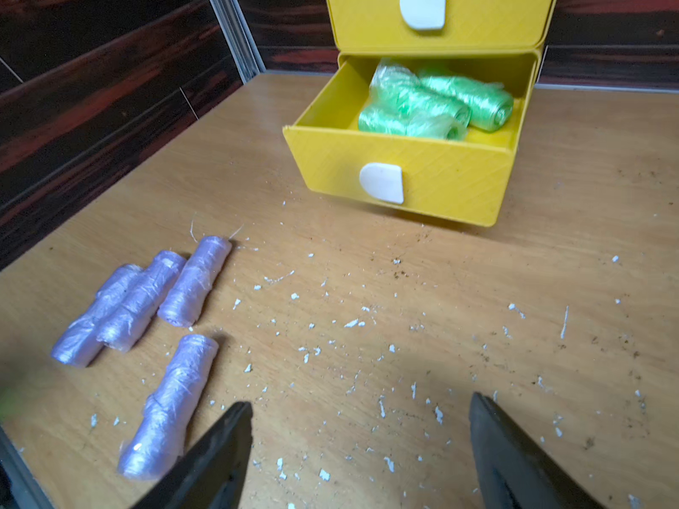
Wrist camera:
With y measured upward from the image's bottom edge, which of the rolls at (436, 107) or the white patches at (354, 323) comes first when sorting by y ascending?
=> the white patches
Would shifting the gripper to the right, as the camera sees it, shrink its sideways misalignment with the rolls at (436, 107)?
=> yes
